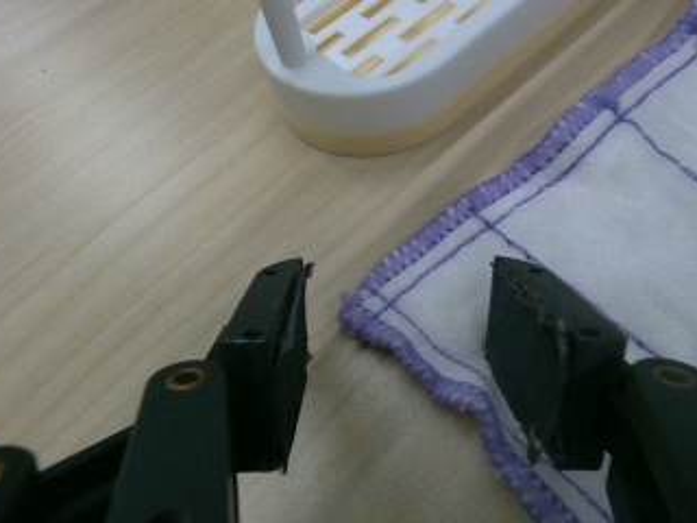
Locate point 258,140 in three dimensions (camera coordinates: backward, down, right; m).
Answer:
(-0.151, -0.039, -0.029)

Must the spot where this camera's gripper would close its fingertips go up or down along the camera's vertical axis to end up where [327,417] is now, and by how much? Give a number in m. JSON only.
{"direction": "down", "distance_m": 0.029}

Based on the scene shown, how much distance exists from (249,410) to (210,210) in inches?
3.25

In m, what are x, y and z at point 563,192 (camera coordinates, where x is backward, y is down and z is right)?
(-0.122, -0.018, 0.056)

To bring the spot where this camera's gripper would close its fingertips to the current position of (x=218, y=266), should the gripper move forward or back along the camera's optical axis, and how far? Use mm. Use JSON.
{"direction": "forward", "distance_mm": 20}

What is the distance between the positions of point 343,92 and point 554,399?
87 mm

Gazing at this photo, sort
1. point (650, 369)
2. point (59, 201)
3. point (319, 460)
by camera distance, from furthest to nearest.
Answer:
point (59, 201) → point (319, 460) → point (650, 369)

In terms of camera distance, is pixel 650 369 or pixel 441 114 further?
pixel 441 114

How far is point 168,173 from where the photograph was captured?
152mm

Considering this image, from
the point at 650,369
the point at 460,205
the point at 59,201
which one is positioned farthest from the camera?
the point at 59,201

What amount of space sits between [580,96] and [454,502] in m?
0.115

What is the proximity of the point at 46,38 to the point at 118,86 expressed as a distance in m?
0.055

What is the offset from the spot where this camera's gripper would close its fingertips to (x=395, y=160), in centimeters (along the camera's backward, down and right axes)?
(-2.5, -3.6, 0.0)

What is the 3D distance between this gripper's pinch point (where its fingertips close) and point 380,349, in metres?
0.016

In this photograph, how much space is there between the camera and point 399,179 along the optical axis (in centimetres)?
13.4

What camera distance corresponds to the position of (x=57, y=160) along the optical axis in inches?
6.46

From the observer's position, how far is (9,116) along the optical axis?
0.591ft

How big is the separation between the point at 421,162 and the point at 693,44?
8.9 cm

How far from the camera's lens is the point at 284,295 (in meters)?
0.087

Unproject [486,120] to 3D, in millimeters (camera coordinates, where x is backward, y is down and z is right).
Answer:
(-137, -41, 41)

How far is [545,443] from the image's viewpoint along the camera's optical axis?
0.072m

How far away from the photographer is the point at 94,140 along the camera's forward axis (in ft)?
0.542

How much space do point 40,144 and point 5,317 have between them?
0.066 m

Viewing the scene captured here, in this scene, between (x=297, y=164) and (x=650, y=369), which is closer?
(x=650, y=369)

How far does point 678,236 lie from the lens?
0.365ft

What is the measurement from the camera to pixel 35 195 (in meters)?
0.158

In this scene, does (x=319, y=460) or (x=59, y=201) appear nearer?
(x=319, y=460)
